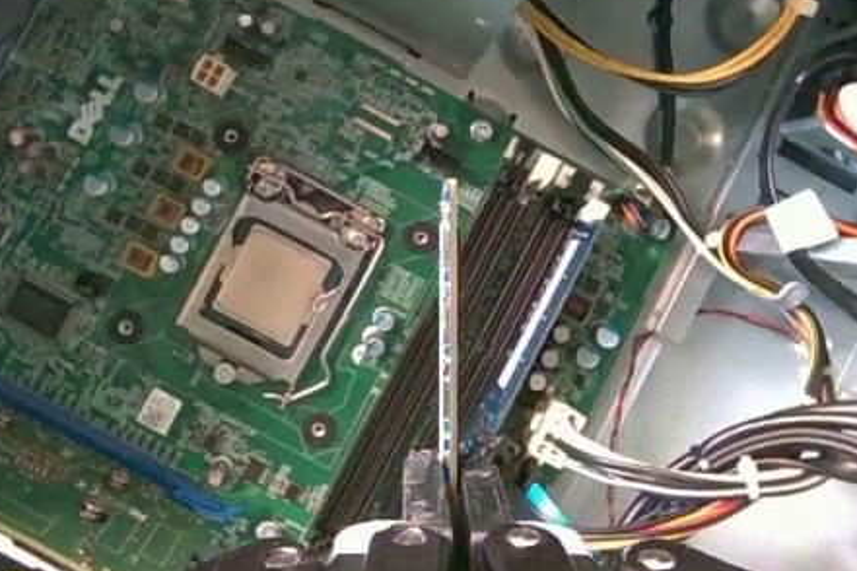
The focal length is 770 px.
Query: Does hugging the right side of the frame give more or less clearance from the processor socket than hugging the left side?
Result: More
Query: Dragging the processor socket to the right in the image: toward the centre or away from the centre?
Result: Toward the centre
